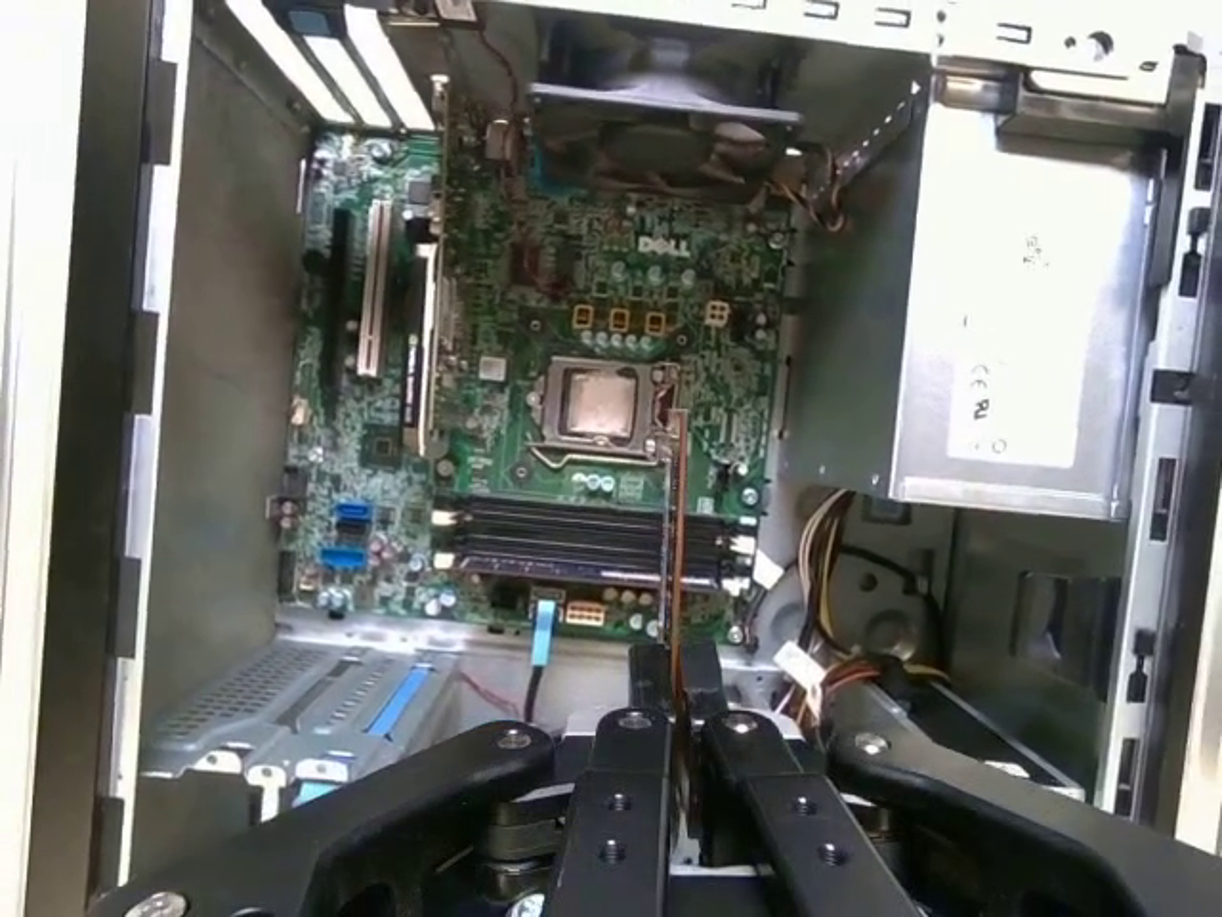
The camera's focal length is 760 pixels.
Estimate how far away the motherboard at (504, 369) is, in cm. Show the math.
Physical span ≈ 24.3 cm
Edges: (299, 345), (771, 402)
Apparent span = √((771 - 299)² + (402 - 345)²) = 475 px
Depth = focal length × physical span / apparent span = 760 × 24.3 / 475 = 38.9 cm
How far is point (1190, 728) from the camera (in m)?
0.238
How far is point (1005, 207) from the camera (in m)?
0.245
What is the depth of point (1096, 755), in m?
0.251
